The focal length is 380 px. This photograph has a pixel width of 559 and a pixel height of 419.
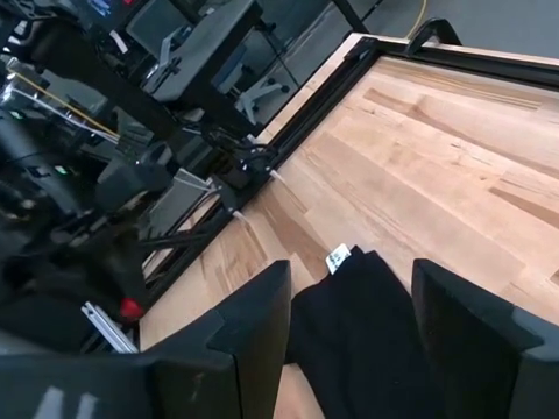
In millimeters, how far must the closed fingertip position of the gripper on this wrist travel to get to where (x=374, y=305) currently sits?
328

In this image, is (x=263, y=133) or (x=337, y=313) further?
(x=263, y=133)

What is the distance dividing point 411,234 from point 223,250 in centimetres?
40.4

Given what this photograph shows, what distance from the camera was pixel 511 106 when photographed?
1.441 feet

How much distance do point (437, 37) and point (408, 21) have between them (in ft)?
7.677

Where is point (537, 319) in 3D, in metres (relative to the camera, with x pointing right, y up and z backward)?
(0.047, -0.020, -0.065)

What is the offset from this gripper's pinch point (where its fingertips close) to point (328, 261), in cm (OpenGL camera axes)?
(4.7, -5.2, -41.0)

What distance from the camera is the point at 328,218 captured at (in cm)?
57.3

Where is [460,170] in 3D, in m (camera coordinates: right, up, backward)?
(0.221, 0.048, -0.443)

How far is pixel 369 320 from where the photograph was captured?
40.5cm

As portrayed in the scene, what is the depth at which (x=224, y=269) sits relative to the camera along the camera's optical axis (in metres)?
0.703

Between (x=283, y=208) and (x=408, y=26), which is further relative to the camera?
(x=408, y=26)

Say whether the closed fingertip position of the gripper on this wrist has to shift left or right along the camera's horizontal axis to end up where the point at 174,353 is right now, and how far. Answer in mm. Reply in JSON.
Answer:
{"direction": "left", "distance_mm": 38}

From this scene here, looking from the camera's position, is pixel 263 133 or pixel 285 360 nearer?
pixel 285 360

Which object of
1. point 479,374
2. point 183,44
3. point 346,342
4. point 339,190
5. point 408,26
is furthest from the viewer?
point 408,26

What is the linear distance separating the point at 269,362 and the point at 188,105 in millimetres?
1178

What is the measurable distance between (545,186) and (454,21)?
231.6cm

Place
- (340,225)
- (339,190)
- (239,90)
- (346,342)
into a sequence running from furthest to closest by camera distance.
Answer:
(239,90)
(339,190)
(340,225)
(346,342)

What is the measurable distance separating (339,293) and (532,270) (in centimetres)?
21.1

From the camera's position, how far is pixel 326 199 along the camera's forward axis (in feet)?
1.976

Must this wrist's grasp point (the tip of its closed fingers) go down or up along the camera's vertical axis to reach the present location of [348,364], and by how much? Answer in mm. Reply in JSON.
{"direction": "down", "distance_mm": 144}

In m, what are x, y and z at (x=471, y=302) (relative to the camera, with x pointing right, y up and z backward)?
(0.039, -0.019, -0.073)

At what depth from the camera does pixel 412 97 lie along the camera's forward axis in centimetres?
59.2

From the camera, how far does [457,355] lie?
0.247 ft

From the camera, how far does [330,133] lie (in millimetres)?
709

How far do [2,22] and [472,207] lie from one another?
0.468 m

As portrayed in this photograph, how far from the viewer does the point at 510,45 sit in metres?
1.759
